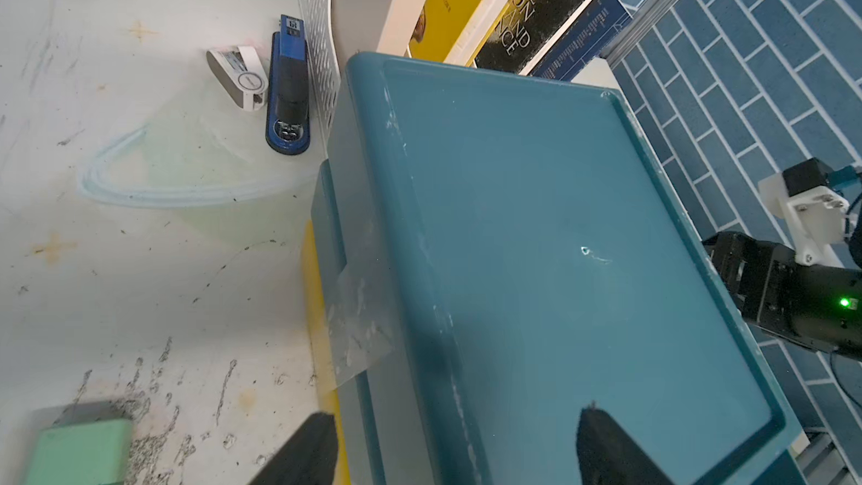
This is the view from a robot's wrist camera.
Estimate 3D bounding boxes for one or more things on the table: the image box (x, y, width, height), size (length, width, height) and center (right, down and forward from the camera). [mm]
- blue stapler: [266, 15, 44, 140]; [142, 35, 56]; [-150, -161, 382] mm

